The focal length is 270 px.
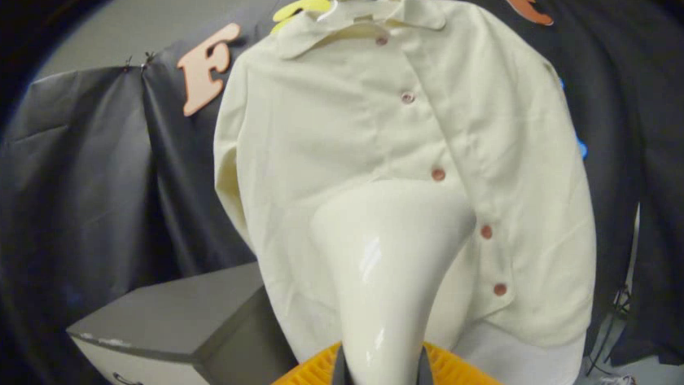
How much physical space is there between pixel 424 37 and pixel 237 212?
1.140 feet

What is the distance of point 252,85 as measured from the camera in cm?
31.0

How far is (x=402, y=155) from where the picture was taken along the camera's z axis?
0.264 m

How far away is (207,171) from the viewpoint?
0.700 meters

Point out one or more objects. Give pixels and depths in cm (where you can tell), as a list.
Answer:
- hanger (349, 4)
- shirt (379, 157): 26.9 cm

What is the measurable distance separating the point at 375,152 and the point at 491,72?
0.610 feet

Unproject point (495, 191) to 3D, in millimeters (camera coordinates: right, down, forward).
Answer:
(159, -6, 247)

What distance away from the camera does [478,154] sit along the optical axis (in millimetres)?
252

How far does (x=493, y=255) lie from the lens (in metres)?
0.237

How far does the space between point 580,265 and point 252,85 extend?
475 millimetres

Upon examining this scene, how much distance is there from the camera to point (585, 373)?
0.531 m

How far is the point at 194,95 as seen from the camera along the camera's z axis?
27.18 inches

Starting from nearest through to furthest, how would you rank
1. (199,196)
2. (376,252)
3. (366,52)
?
(376,252), (366,52), (199,196)

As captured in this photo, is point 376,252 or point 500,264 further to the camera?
point 500,264

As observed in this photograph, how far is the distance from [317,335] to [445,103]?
0.336 metres

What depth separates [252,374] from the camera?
21.2 centimetres

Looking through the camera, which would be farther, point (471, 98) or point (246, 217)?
point (246, 217)

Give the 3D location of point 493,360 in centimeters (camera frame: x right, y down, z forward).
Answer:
(17.2, 22.3, 21.4)
